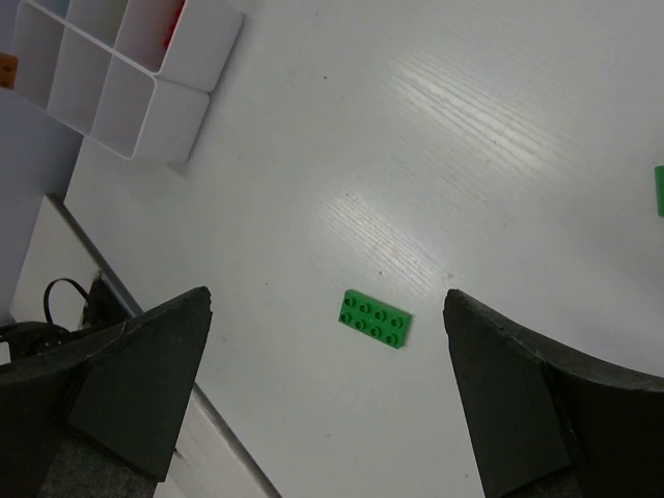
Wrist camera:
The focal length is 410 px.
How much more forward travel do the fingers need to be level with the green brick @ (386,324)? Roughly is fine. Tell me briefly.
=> Around 4 inches forward.
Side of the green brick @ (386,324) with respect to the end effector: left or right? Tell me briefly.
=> Right, no doubt.
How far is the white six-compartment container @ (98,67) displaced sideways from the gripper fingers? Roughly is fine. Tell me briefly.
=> 10 inches to the left, approximately.
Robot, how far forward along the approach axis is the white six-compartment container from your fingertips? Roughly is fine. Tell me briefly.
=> 14 inches.
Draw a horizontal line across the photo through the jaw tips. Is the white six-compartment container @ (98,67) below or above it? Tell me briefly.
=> In the photo, the white six-compartment container @ (98,67) is above the jaw tips.
